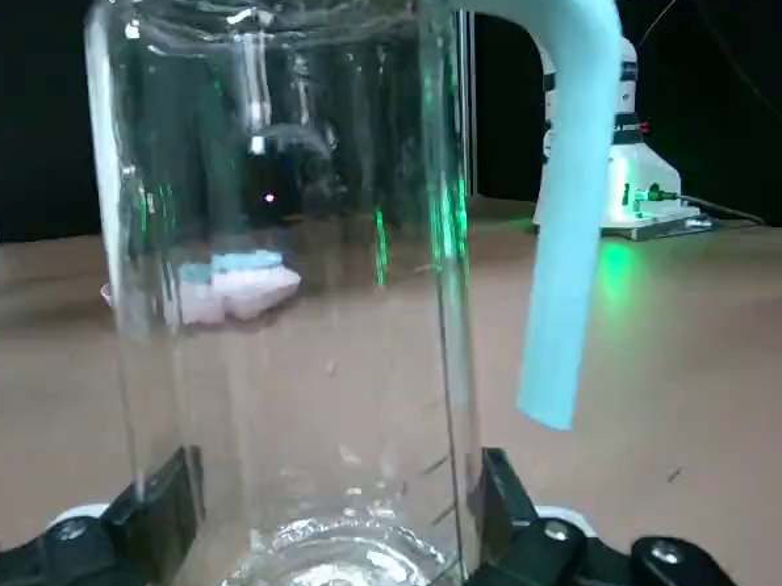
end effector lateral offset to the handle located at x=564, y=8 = 0.050 metres right.
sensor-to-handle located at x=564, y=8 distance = 0.103 metres.
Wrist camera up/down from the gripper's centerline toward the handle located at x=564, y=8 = Up.
